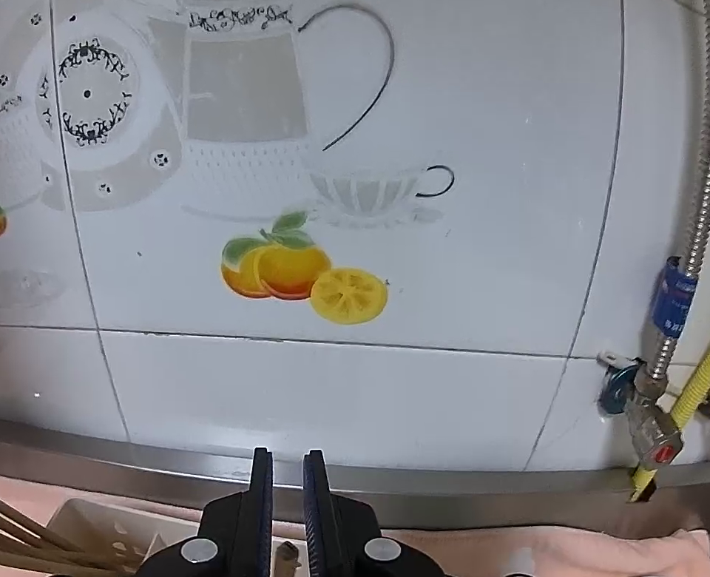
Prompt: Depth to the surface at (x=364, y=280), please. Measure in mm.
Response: 268

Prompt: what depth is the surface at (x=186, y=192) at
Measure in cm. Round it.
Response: 25

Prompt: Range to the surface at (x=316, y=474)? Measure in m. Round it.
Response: 0.10

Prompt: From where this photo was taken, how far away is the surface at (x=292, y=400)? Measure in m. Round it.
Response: 0.31

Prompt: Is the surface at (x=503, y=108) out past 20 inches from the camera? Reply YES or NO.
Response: NO

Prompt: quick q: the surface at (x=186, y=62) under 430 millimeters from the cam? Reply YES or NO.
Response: YES

